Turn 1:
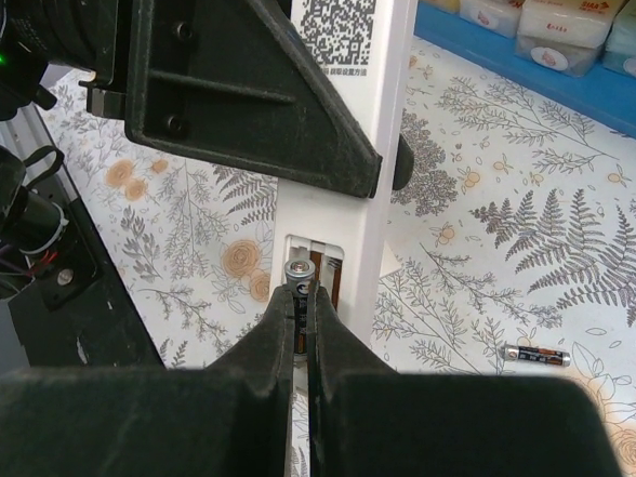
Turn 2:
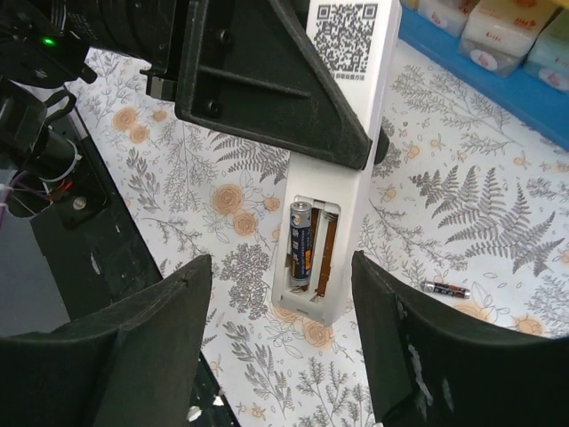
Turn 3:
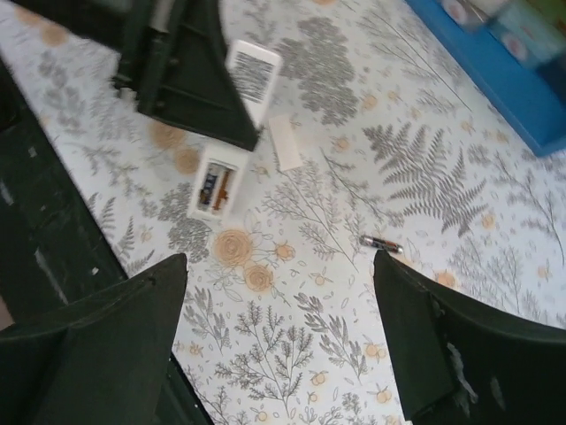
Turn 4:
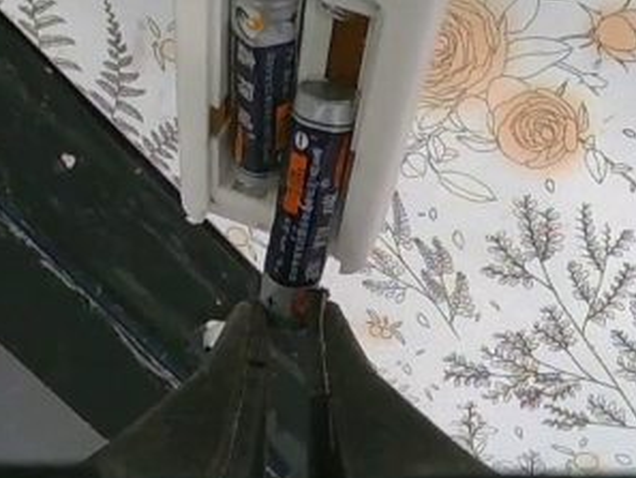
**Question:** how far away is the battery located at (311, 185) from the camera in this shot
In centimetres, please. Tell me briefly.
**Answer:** The camera is 13.0 cm from the battery located at (311, 185).

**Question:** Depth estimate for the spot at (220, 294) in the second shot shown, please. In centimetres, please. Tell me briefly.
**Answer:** Its depth is about 38.9 cm.

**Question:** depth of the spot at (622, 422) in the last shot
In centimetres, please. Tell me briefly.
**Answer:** The camera is 31.7 cm from the spot at (622, 422) in the last shot.

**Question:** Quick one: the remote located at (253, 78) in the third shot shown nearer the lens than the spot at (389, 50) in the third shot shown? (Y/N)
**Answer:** Y

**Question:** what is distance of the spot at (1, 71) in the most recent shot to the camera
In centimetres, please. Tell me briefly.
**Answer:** Its depth is about 30.6 cm.

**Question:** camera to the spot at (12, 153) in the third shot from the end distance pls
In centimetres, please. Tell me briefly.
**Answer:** Depth: 38.6 cm.

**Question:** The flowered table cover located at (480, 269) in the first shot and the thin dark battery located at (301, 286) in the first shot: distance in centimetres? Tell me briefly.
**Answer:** Around 25.0 cm.

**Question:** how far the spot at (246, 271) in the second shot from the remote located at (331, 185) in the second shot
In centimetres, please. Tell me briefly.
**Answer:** Roughly 25.7 cm.

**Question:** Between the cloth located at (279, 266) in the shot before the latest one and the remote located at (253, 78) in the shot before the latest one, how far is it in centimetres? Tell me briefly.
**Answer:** Somewhere around 19.5 cm.

